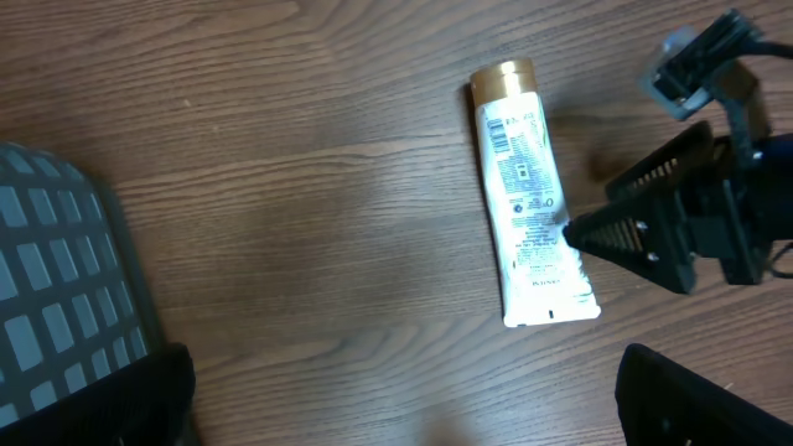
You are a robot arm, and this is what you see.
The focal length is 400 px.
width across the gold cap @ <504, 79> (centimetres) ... 2.4
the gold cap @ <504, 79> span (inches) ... 1.8
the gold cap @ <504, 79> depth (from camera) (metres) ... 0.293
